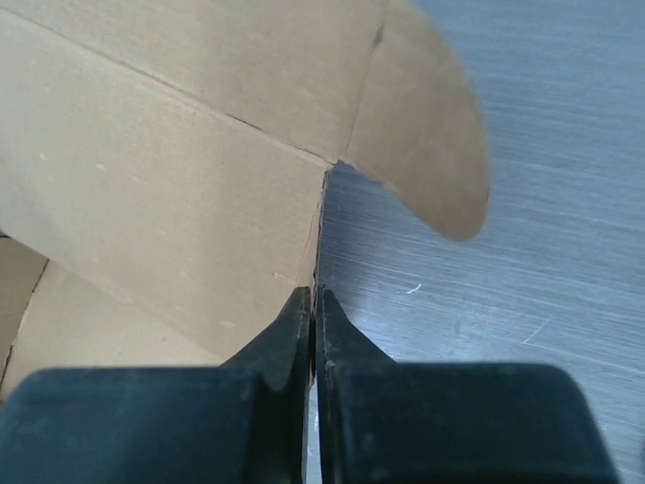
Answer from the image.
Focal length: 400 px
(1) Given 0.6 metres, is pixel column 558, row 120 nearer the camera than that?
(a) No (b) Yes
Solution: b
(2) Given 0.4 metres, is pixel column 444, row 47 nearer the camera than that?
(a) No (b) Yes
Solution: b
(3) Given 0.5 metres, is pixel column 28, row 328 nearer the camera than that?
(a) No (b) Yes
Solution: b
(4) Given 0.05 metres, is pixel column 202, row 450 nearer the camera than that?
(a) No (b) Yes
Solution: b
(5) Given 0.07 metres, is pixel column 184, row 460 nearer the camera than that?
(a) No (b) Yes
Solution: b
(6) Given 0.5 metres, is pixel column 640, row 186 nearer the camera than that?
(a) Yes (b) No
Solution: a
